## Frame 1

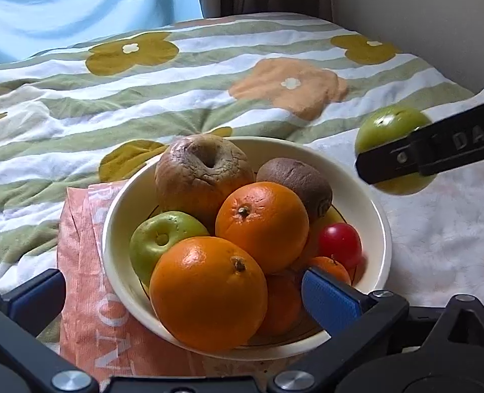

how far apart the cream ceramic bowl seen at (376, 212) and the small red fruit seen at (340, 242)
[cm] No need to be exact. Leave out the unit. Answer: 4
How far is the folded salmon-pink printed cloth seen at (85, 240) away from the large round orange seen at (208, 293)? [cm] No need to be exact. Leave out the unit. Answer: 14
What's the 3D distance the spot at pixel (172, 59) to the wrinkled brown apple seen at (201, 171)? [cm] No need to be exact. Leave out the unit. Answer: 79
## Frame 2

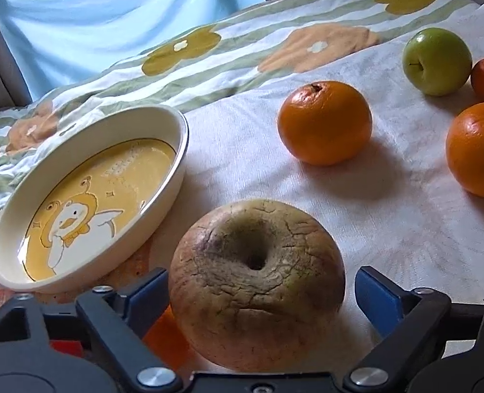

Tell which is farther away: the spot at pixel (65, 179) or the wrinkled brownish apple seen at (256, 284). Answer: spot at pixel (65, 179)
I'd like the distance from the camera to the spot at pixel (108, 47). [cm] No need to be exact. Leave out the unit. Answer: 141
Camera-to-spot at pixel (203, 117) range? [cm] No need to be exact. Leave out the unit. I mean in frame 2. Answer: 33
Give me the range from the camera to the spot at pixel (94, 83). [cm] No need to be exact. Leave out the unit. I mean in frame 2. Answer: 106
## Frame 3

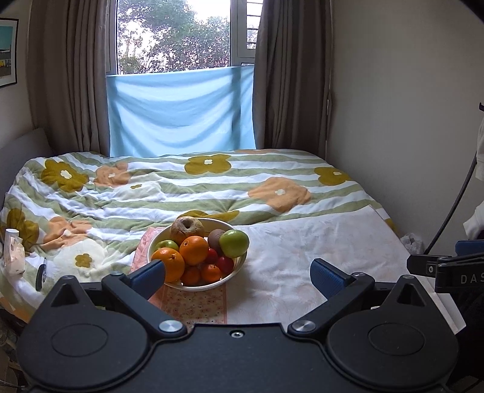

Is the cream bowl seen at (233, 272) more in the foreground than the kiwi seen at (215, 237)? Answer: Yes
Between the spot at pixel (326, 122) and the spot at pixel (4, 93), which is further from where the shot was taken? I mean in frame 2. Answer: spot at pixel (4, 93)
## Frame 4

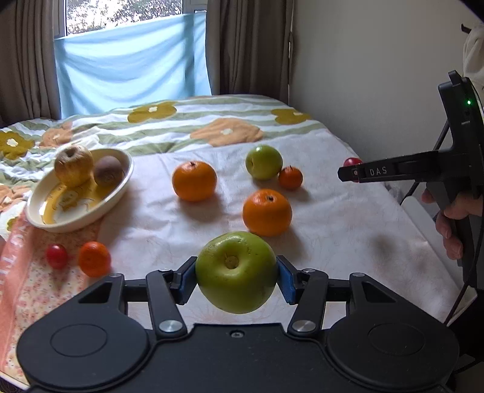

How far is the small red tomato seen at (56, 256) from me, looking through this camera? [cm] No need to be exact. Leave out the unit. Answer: 20
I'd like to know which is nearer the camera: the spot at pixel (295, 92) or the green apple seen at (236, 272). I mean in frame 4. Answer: green apple seen at (236, 272)
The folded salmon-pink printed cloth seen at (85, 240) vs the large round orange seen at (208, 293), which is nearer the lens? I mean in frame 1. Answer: large round orange
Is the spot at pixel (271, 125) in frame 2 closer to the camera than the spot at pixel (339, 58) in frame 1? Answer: Yes
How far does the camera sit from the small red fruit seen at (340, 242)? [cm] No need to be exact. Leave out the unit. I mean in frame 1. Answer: 25
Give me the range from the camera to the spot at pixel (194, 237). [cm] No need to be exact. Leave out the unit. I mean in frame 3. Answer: 40
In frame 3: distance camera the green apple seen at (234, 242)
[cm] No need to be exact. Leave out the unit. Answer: 41
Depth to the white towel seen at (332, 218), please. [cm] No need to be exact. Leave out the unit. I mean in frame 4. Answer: 29
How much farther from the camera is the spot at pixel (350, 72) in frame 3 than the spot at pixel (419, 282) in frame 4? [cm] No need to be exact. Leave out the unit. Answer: 91
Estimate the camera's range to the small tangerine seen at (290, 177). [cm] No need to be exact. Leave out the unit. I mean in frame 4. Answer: 32
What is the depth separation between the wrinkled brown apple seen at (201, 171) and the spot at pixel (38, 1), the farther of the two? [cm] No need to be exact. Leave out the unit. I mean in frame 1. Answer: 89
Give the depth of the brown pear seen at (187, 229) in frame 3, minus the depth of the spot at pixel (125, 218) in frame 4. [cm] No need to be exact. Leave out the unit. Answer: 18
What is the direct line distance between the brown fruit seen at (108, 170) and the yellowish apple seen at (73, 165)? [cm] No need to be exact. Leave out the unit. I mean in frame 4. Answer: 6
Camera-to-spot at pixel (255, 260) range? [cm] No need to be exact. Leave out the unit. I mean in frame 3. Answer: 45
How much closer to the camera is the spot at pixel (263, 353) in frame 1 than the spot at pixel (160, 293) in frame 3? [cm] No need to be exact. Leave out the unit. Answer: 19
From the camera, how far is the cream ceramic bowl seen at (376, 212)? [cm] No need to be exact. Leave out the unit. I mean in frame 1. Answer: 27
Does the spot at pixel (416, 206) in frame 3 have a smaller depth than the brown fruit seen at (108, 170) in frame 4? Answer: No
